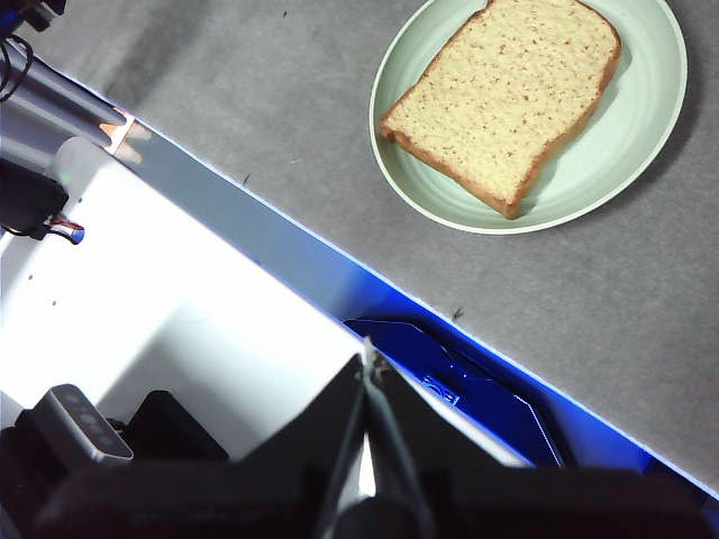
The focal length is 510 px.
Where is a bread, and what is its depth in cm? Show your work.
Location: (515, 83)
Edge pixels: (448, 42), (573, 136)
Size in pixels = √((573 − 448)² + (136 − 42)²) = 156 px
Real size ≈ 11.0 cm
Depth = focal length × real size / size in pixels = 510 × 11.0 / 156 = 36.0 cm
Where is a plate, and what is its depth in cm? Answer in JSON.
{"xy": [633, 122], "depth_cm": 31.8}
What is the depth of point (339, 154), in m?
0.40
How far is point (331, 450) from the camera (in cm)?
8.3
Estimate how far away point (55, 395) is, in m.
0.35
